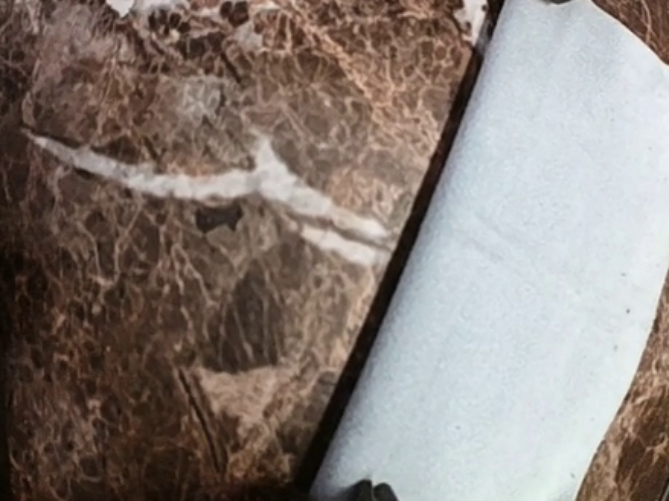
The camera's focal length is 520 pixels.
**Question:** Relative to the camera, is the point at (177, 28) nearer than the point at (648, 343)?
**Answer:** yes

**Question:** What's the range from the camera to the point at (432, 43) in meters?
**Answer:** 0.102 meters

**Question:** What is the distance between the camera and the point at (214, 273) in meters?
**Answer:** 0.093 meters

